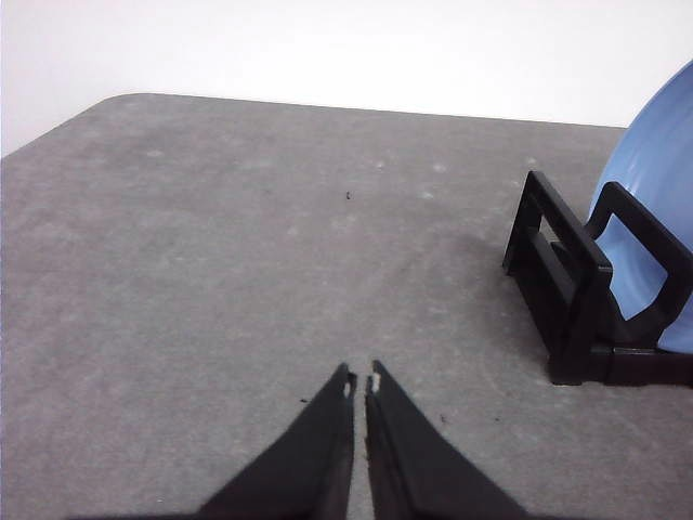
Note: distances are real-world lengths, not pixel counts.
I'm wondering how far the point at column 175, row 41 is from the point at column 342, row 164. Round it.

about 0.33 m

dist the point at column 37, row 69 to the point at column 408, row 117? Round it.

about 0.53 m

Please report the distance between the lens and the point at column 175, row 41. Round it.

about 0.67 m

How far off is the point at column 97, row 326 from the point at column 674, row 359? Round it.

about 0.33 m

So how far away from us is the point at column 342, row 164 in this picture? Round it.

about 0.53 m

From this vantage point, how far off is the point at column 408, row 117? Round it.

about 0.68 m

